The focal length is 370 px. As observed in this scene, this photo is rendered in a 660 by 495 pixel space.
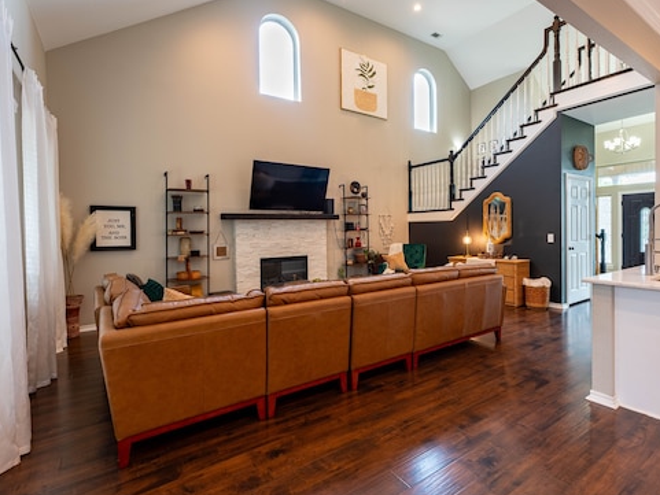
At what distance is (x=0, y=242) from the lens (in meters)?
2.18

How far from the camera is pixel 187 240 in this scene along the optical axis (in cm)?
576

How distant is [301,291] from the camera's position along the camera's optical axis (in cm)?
282

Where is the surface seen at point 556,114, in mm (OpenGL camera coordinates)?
(3502, 2059, -5400)

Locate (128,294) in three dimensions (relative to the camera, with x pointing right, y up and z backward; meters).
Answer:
(-1.34, -0.31, -2.64)

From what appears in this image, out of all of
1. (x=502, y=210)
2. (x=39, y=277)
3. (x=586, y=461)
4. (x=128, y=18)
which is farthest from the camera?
(x=502, y=210)

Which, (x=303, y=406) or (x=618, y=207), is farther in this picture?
(x=618, y=207)

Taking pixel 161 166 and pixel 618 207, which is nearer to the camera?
pixel 161 166

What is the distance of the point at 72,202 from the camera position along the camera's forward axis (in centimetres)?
515

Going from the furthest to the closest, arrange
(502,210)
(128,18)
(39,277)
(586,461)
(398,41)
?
(398,41)
(502,210)
(128,18)
(39,277)
(586,461)

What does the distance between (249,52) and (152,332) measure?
17.9ft

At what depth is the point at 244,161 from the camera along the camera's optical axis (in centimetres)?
625

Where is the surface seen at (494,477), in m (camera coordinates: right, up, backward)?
(0.86, -1.19, -1.91)

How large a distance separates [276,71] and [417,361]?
552 cm

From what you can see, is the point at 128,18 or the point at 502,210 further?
the point at 502,210

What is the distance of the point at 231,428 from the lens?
8.47 feet

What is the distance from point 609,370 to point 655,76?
8.47 ft

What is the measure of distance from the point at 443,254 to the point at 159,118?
5.55 m

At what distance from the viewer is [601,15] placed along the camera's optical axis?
2.26 m

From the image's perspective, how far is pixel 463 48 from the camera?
27.3 ft

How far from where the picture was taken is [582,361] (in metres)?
3.40

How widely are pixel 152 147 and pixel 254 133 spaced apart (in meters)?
1.57

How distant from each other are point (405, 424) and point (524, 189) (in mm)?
4935
